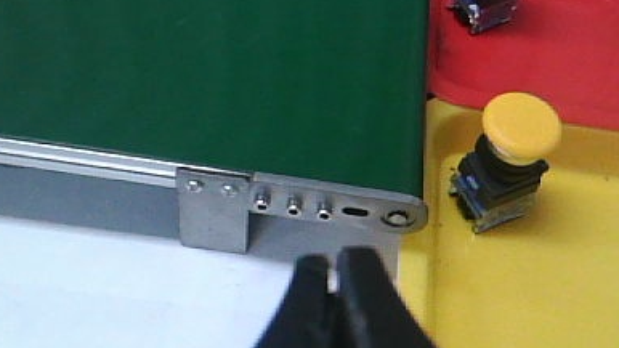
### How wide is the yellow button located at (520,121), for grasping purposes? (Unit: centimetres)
4 cm

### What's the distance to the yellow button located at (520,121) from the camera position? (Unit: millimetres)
372 mm

